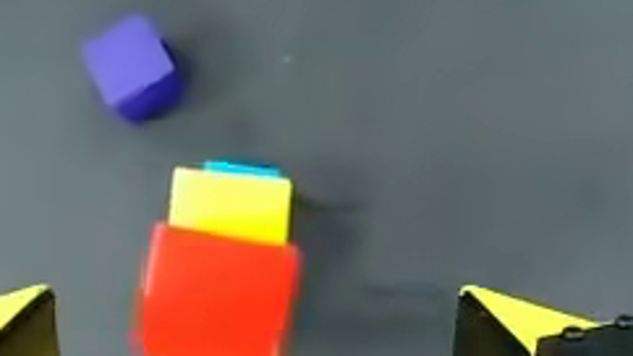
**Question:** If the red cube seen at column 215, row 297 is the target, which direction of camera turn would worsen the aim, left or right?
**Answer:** right

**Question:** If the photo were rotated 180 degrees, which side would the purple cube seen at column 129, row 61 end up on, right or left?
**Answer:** right

